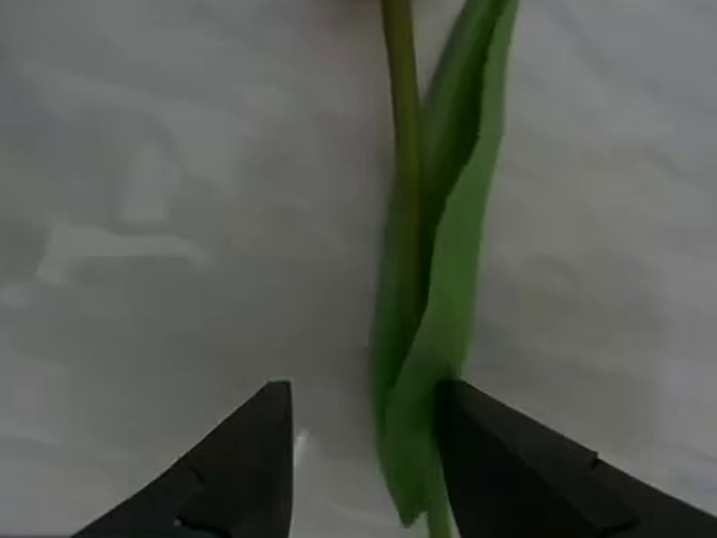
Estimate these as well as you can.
Question: how about the spot at pixel column 546, row 260, is it farther than 5.2 cm from the camera
Answer yes or no.
Answer: Yes.

Question: Looking at this photo, what's the depth of the long green leaf at column 446, row 294? Roughly is fine.
Answer: 11 cm.

Question: I'd like the distance from the camera to the spot at pixel column 469, row 25. Roughly is fine.
Answer: 11 cm.

Question: Range to the spot at pixel column 693, row 275? Roughly is fine.
Answer: 12 cm.

